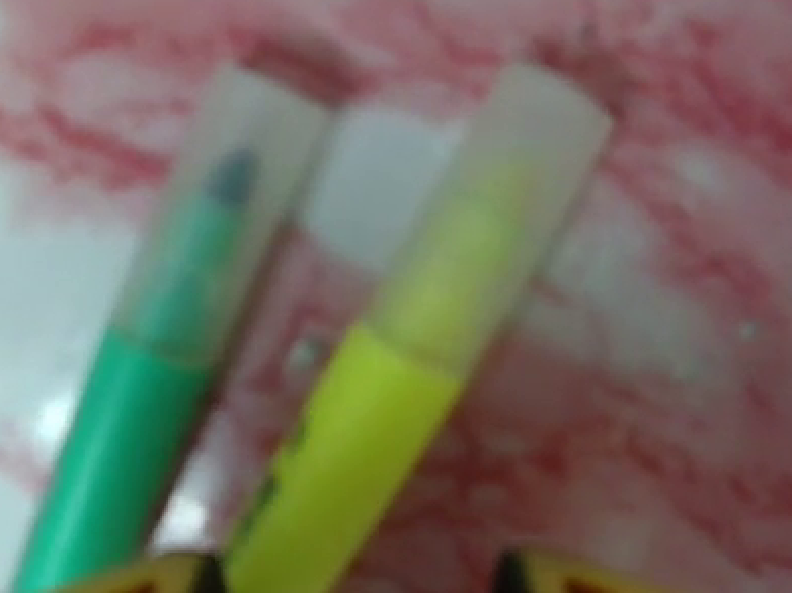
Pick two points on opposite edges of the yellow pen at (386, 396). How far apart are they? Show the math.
True size ≈ 1.5 cm
Endpoints: (330, 362), (439, 428)
Size in the image = √((439 − 330)² + (428 − 362)²) = 127 px
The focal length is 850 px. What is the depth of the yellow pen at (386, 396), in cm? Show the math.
Depth = focal length × true size ÷ size in the image = 850 × 1.5 ÷ 127 = 10.0 cm
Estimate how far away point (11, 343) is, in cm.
11.4
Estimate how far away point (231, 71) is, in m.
0.104
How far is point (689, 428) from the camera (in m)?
0.100
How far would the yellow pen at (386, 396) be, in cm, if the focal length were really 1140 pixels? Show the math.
Depth = focal length × true size ÷ size in the image = 1140 × 1.5 ÷ 127 = 13.5 cm
